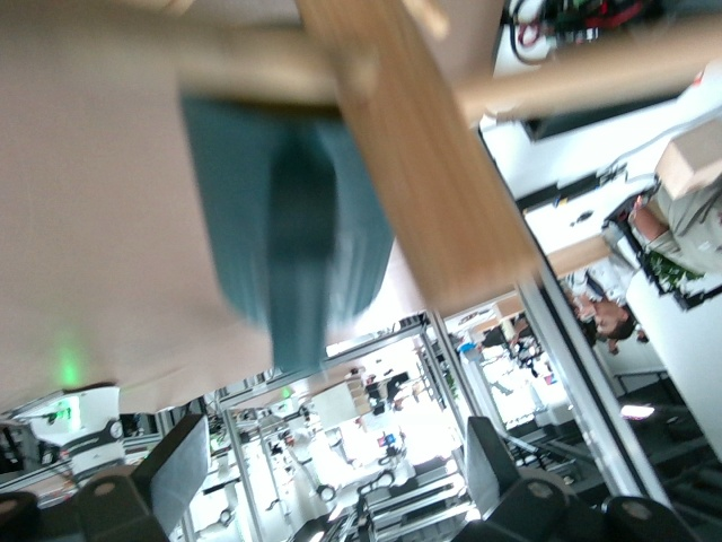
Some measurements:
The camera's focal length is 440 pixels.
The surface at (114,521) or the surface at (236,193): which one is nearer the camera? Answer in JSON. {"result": "surface at (114,521)"}
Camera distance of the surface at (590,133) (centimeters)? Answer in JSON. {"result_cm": 77.6}
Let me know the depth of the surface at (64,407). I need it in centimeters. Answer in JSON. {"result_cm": 105.0}
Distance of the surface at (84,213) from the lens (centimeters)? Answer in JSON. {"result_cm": 47.2}
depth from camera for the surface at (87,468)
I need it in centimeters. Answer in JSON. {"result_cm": 102.9}
